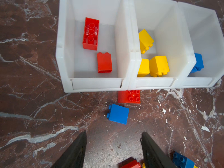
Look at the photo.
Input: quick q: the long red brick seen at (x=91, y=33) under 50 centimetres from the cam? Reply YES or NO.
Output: YES
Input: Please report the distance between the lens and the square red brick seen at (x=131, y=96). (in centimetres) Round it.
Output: 20
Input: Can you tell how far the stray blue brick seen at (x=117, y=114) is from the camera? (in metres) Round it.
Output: 0.20
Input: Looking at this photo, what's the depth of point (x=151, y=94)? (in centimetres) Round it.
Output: 24
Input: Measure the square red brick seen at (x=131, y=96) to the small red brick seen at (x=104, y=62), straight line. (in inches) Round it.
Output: 4
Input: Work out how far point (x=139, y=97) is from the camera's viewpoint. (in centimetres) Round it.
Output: 21
